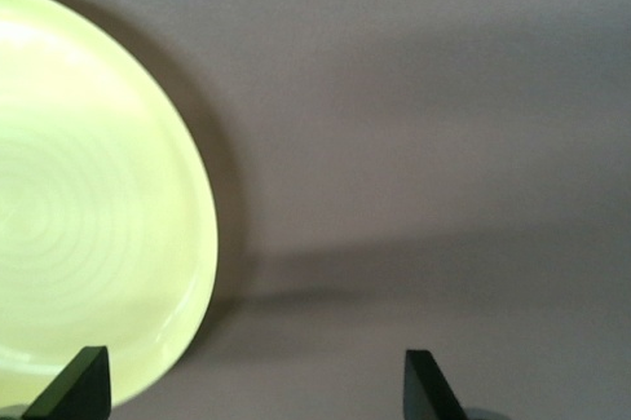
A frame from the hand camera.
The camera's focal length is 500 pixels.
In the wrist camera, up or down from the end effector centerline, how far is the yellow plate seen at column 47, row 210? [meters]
0.042 m up.
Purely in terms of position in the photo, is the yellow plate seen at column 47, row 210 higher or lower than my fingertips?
Higher.
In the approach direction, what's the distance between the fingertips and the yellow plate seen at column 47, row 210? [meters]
About 0.047 m.
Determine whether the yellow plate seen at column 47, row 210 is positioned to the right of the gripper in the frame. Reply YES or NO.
NO.
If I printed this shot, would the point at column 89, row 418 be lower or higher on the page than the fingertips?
Lower.
